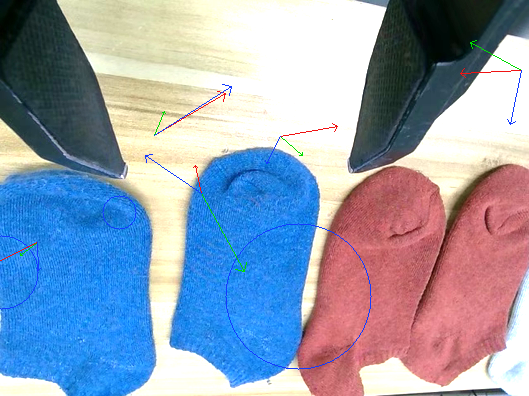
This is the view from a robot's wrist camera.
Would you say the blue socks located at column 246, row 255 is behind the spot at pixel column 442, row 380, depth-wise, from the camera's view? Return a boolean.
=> False
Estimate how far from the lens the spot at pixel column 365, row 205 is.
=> Around 8.2 inches.
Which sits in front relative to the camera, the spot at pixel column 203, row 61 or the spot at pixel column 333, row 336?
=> The spot at pixel column 203, row 61.
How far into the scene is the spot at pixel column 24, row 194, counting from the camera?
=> Around 6.4 inches.
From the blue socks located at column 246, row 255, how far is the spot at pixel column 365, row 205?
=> Around 3.3 inches.
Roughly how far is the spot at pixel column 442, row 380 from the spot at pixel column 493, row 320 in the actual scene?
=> Around 2.9 inches.
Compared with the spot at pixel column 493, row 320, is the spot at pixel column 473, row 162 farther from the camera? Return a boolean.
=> False
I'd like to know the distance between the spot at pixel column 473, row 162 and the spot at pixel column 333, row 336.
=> Around 6.5 inches.
